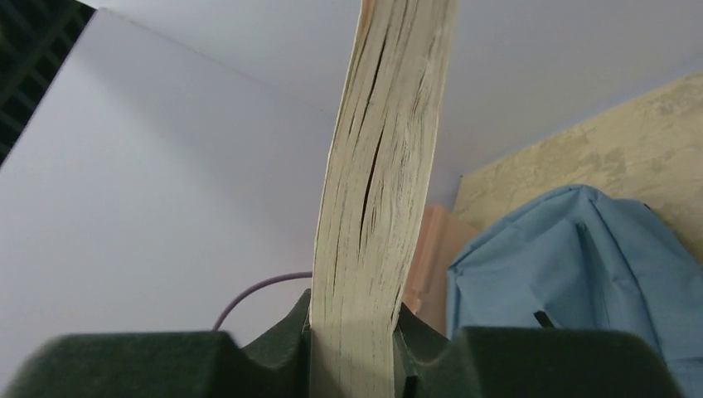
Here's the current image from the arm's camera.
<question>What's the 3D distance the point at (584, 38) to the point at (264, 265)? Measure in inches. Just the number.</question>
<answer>26.8</answer>
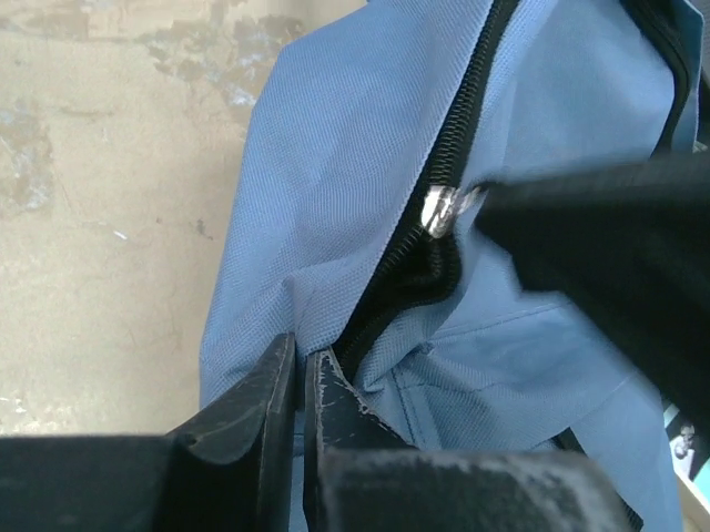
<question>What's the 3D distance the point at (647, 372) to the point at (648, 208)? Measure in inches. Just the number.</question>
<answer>1.4</answer>
